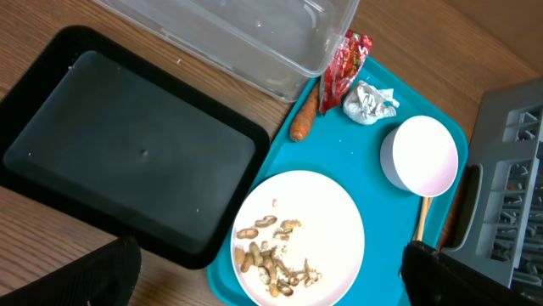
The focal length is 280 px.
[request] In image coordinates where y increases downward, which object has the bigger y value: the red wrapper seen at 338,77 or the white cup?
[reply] the white cup
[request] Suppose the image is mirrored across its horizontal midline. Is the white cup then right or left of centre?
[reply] right
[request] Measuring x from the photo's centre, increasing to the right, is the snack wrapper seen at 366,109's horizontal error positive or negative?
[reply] positive
